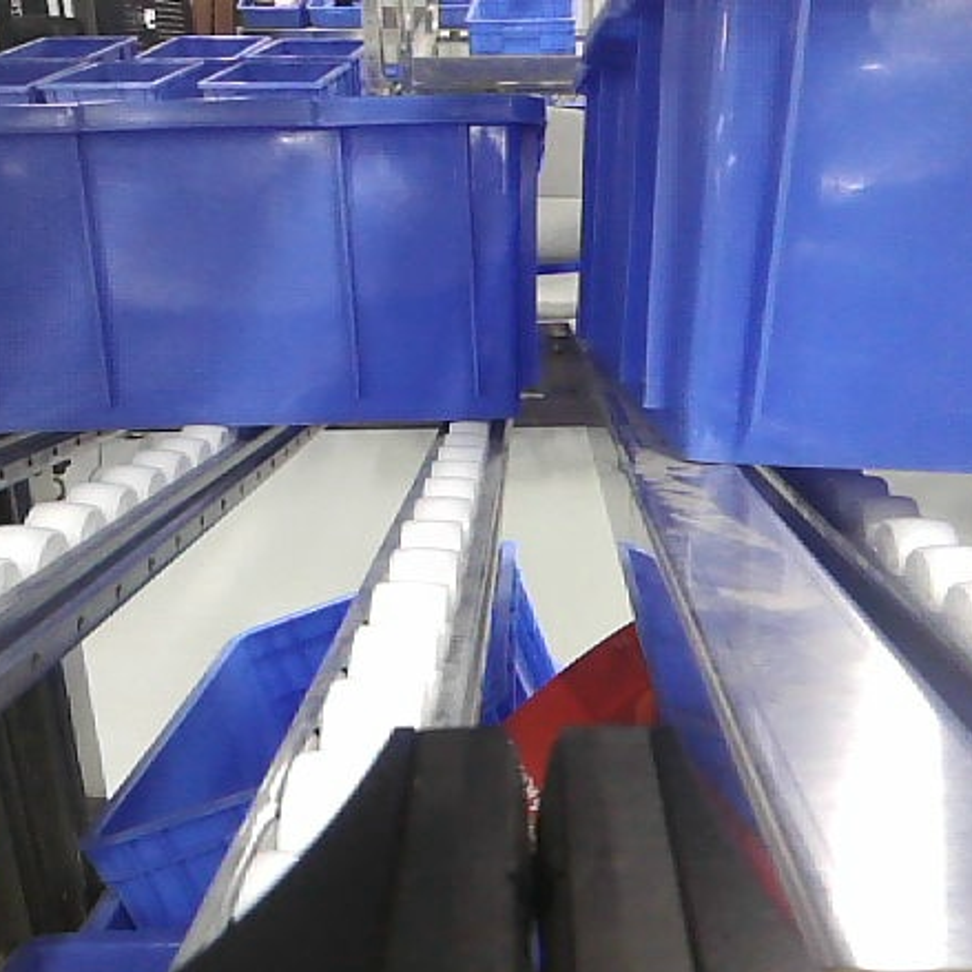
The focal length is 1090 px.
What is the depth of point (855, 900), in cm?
18.1
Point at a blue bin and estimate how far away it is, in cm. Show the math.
Location: (326, 266)
Endpoints: (207, 102), (214, 421)
Size in pixels = √((214 - 207)² + (421 - 102)²) = 319 px
Actual size ≈ 16.9 cm
Depth = focal length × actual size / size in pixels = 1090 × 16.9 / 319 = 57.7 cm
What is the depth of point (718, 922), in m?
0.08
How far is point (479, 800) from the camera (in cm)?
9.3
